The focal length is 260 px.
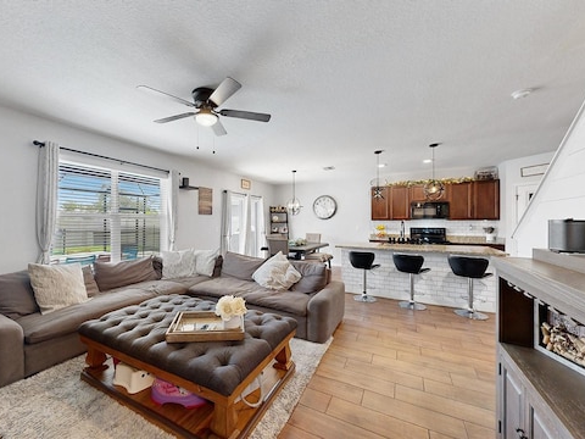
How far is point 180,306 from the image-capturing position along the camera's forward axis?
7.47ft

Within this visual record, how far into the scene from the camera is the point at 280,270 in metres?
3.35

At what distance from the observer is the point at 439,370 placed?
250cm

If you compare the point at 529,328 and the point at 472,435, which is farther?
the point at 472,435

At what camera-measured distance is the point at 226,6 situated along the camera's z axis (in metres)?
1.46

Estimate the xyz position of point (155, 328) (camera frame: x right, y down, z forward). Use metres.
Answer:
(-1.03, 0.81, 1.82)

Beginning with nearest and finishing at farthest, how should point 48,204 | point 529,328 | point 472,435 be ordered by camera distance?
point 529,328 → point 472,435 → point 48,204

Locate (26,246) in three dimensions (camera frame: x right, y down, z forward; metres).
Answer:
(-2.98, 0.31, 2.53)

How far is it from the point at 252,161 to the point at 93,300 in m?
3.62

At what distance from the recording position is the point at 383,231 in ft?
21.9

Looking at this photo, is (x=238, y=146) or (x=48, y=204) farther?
(x=238, y=146)

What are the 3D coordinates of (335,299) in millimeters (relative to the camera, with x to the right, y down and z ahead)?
(452, 914, 3111)

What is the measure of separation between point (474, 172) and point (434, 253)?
132 inches

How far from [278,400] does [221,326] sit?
0.66 m

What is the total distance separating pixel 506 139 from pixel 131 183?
5.68 m

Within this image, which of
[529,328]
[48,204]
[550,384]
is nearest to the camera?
[550,384]

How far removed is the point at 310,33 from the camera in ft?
5.73

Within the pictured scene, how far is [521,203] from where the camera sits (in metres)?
5.52

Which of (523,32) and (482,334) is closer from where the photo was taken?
(523,32)

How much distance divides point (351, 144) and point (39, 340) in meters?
4.41

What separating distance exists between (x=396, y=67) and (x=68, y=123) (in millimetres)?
3601

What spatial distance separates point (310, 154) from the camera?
4.83 m

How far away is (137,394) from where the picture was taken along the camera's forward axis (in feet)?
5.60
